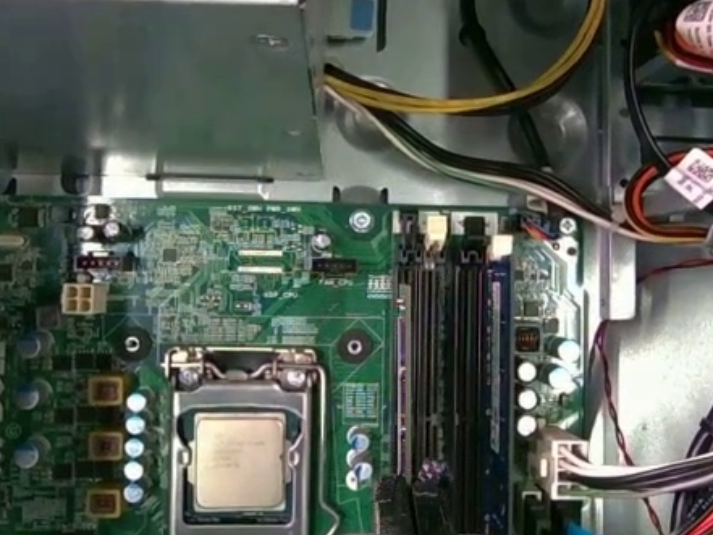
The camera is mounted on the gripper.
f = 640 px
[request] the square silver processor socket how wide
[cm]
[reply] 3.0 cm
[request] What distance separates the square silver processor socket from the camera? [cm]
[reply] 21.2 cm
